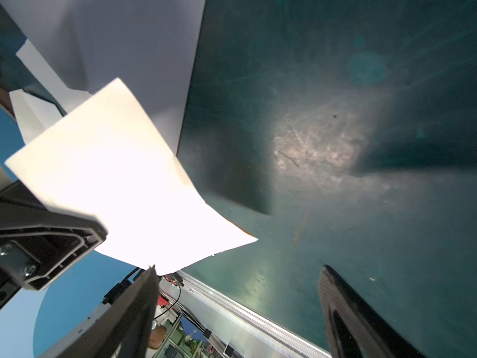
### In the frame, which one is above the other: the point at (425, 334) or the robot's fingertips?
The robot's fingertips.

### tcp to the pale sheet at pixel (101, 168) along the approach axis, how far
Roughly 0.036 meters.

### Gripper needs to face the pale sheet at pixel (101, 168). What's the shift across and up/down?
Left by 0.075 meters; up by 0.038 meters.

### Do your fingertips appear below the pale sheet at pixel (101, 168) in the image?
Yes.

